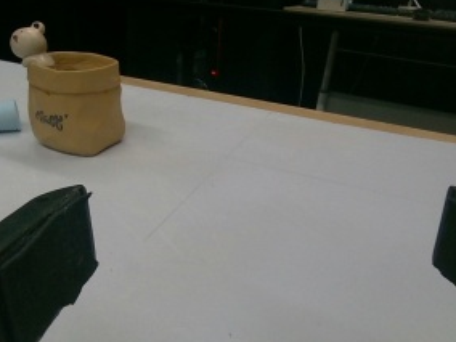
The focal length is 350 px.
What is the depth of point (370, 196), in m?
0.286
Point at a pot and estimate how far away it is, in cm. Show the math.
Pixel: (76, 100)
Endpoints: (27, 98), (119, 74)
Apparent size = sqrt((119 - 27)^2 + (98 - 74)^2) = 95 px
Real size ≈ 8.3 cm
Distance = focal length * real size / apparent size = 350 * 8.3 / 95 = 30.6 cm
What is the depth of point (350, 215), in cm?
26.0
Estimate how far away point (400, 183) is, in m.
0.307
